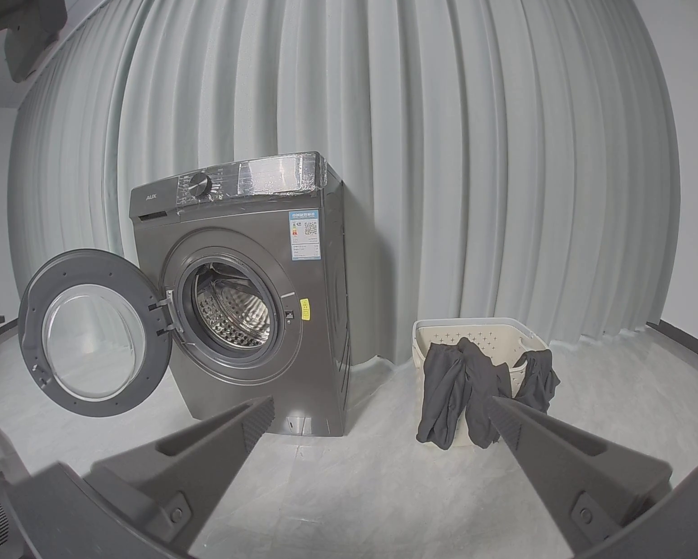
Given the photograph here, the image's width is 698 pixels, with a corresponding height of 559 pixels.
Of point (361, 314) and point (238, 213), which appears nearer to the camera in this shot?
point (238, 213)

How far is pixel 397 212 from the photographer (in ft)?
2.903

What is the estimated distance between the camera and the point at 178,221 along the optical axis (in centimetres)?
54.1

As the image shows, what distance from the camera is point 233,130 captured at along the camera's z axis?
0.939 m

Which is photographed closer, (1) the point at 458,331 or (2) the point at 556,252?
(1) the point at 458,331

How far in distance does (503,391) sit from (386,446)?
0.414 m

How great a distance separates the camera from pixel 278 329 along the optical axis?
60.3 cm

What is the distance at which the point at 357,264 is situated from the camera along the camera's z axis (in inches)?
38.01

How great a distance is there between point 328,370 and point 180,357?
1.637ft

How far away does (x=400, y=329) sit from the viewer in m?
1.016

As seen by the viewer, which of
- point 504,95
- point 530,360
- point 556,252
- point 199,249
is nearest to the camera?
point 530,360

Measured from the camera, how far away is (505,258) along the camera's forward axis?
3.109 feet

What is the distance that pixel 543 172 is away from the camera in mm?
773

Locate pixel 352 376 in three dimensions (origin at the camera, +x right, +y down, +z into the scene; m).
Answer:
(0.011, 0.445, 1.029)

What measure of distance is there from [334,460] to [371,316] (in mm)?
611

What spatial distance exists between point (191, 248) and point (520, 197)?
1234mm

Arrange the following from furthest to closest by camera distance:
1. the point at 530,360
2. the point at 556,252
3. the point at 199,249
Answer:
the point at 556,252, the point at 199,249, the point at 530,360

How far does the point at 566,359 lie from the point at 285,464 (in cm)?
137.5

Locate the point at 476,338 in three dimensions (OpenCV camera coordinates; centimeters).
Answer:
(44.7, 21.0, 74.3)

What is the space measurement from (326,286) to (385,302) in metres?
0.536

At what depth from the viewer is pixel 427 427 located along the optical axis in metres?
0.507

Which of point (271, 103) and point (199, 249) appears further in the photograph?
point (271, 103)

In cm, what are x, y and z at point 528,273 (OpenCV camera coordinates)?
(81.5, -2.8, 88.7)
